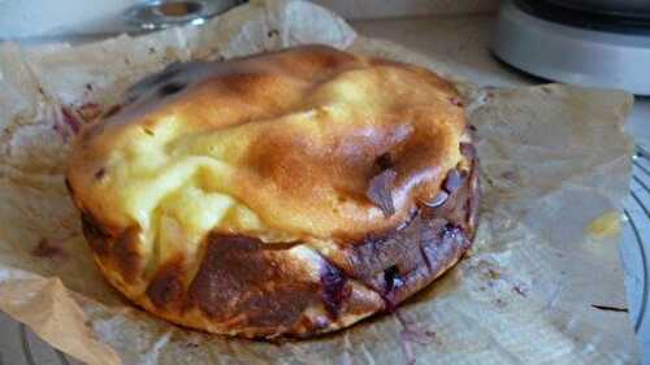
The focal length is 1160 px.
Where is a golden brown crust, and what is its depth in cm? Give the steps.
Position in the image: (282, 187)
Opposite edges: (79, 207), (473, 172)
Apparent size = sqrt((473 - 79)**2 + (207 - 172)**2) = 396 px
Actual size ~ 20.0 cm
Distance = focal length * actual size / apparent size = 1160 * 20.0 / 396 = 58.6 cm
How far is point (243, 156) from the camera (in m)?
0.584
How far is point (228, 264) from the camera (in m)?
0.568
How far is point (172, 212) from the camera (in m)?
0.575
